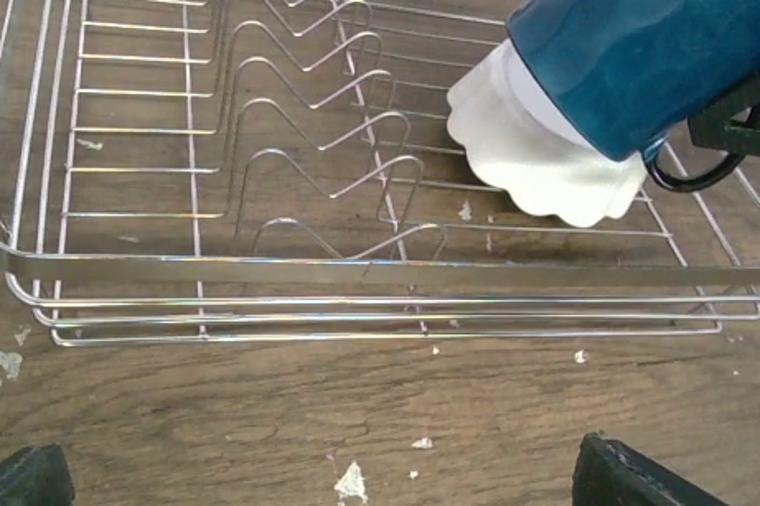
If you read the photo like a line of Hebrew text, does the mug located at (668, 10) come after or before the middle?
before
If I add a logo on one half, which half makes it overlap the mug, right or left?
right
